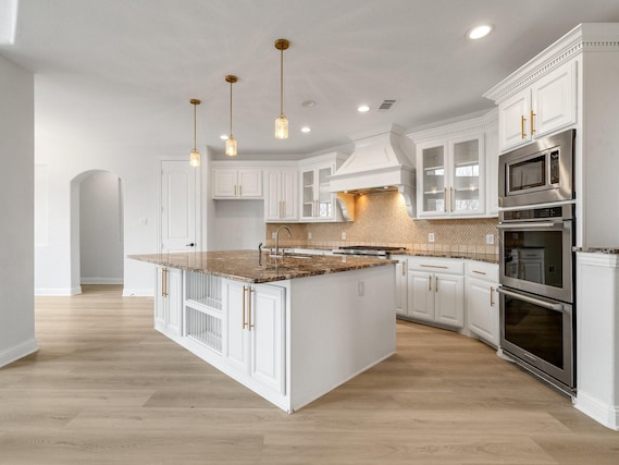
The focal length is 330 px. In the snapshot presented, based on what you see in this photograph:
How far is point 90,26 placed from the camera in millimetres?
2308

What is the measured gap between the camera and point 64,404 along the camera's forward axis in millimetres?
2107

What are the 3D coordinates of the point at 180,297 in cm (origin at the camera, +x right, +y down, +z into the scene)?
(-131, 66, 331)

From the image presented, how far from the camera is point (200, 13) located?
220cm

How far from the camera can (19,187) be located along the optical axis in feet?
9.38

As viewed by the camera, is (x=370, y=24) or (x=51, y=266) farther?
(x=51, y=266)

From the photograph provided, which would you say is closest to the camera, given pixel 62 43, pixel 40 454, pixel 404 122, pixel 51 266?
pixel 40 454

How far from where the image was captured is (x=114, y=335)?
138 inches

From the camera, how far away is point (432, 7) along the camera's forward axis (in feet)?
7.19

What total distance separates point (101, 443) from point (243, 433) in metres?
0.74

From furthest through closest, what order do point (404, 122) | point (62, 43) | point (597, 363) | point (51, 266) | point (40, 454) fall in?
point (51, 266) → point (404, 122) → point (62, 43) → point (597, 363) → point (40, 454)

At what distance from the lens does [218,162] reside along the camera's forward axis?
5.87m

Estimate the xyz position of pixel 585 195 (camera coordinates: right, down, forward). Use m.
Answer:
(1.77, -0.24, 2.24)

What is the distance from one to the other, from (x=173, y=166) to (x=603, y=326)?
18.6 ft

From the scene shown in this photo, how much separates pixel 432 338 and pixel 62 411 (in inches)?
129

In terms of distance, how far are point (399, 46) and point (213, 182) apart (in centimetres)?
408

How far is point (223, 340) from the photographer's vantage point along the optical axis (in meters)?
2.62

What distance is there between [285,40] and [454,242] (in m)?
3.26

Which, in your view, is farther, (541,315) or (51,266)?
(51,266)

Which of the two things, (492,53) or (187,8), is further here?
(492,53)

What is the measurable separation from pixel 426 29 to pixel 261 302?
226 centimetres

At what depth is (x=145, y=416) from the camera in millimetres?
1992

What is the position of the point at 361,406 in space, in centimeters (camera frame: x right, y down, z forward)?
(33, 113, 219)
